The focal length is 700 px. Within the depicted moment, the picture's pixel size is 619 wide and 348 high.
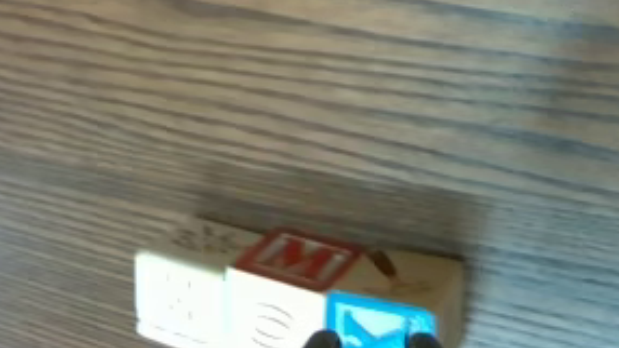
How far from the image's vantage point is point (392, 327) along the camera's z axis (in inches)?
7.10

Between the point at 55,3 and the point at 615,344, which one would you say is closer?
the point at 615,344

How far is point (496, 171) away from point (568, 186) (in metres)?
0.019

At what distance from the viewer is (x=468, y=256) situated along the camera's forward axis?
0.199 m

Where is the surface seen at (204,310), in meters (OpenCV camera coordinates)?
(-0.029, 0.038, 0.208)

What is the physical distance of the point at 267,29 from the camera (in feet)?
0.673

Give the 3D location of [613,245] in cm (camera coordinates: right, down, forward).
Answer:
(8.0, 1.9, 18.0)

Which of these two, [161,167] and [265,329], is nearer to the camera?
[265,329]

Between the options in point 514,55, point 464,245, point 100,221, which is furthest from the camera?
point 100,221

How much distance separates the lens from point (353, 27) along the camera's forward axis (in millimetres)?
193

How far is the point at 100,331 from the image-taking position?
0.902ft

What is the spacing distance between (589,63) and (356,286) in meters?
0.084

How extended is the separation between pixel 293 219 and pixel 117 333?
93 millimetres

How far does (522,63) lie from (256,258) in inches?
3.64

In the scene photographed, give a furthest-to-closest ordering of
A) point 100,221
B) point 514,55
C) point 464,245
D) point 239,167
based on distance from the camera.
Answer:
point 100,221, point 239,167, point 464,245, point 514,55

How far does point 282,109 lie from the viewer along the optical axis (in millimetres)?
211

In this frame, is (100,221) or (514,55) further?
(100,221)

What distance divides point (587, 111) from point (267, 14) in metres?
0.094

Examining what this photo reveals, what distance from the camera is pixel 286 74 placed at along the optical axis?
207 mm

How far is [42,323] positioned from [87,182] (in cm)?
7.0

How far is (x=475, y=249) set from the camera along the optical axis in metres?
0.198

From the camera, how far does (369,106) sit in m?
0.198

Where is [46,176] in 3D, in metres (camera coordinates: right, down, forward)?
(-0.094, 0.000, 0.263)
